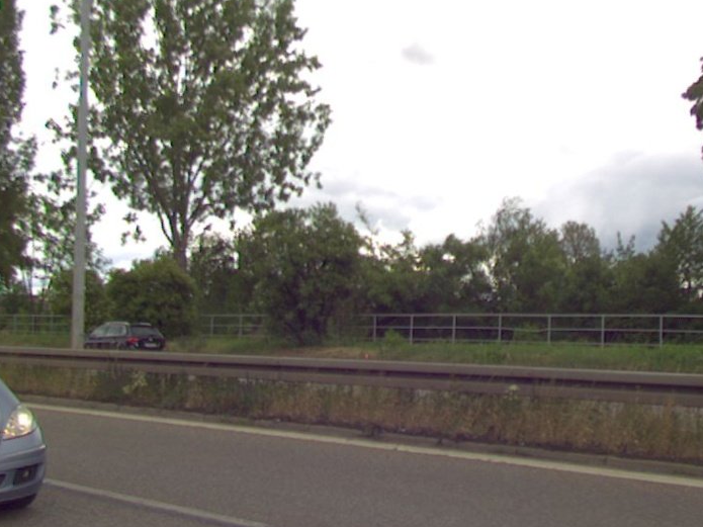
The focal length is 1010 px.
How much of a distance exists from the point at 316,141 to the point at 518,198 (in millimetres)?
12508

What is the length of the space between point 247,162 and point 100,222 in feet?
27.0

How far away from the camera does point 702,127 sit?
3387cm

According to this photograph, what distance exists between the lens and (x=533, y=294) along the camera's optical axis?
4265 cm

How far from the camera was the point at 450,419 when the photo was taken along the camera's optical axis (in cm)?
1086

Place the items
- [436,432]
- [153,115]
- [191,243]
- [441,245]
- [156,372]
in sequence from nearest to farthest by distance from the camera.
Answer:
[436,432] → [156,372] → [441,245] → [153,115] → [191,243]

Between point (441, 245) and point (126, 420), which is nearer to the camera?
point (126, 420)

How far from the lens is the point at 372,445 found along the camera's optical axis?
10430 mm

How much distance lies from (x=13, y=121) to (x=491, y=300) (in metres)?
32.7

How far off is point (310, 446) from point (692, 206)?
108 ft

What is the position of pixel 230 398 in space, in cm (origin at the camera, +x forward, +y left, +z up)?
(1373, 163, -178)

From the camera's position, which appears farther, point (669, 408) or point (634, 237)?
point (634, 237)

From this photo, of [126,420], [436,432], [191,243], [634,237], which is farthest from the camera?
[191,243]

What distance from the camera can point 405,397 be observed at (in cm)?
1175

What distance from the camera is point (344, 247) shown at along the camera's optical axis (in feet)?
122

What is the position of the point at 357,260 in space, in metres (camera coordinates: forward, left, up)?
(38.33, -0.26, 0.11)

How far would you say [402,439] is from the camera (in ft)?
35.4

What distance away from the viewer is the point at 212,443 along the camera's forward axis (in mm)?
10692

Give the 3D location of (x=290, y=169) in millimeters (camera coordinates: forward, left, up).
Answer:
(51420, 3035, 4618)

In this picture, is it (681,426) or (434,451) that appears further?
(434,451)

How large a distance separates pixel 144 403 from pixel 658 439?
7832 mm

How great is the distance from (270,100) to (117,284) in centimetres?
1221

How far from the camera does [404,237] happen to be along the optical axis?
49.2 meters
